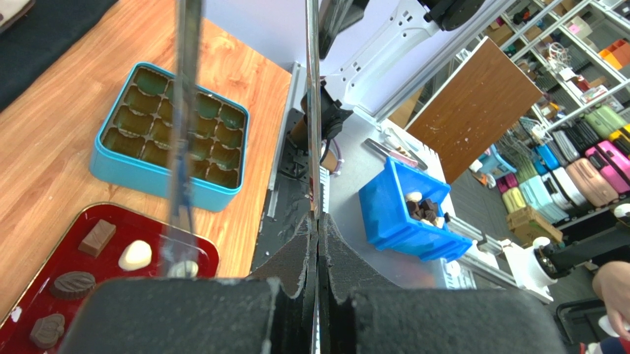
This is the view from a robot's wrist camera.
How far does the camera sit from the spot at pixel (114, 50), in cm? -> 52.1 cm
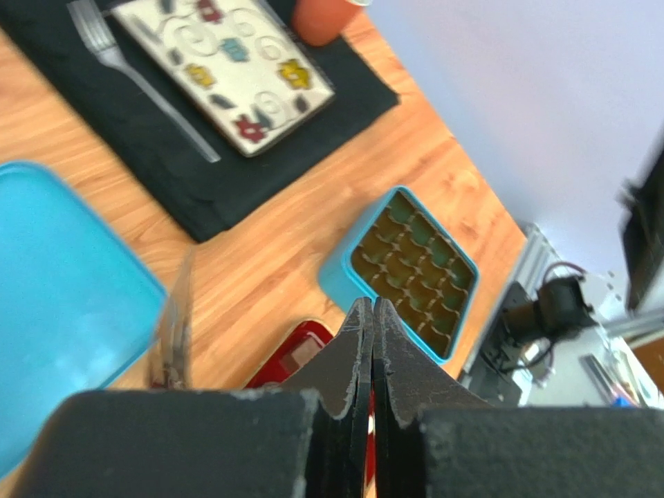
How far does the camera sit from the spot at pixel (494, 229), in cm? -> 82.3 cm
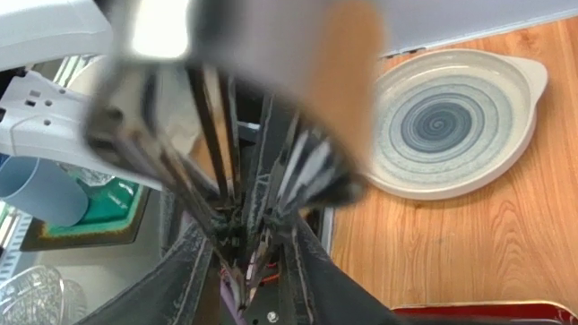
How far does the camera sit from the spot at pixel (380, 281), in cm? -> 54.6 cm
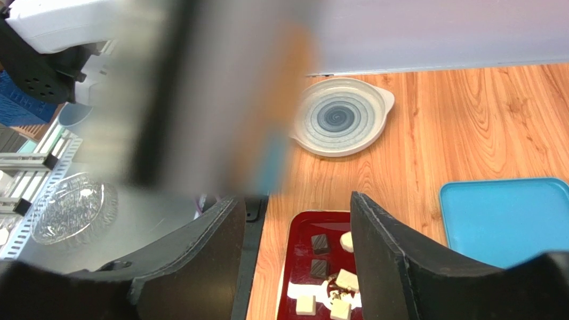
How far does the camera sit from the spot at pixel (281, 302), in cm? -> 49.6 cm
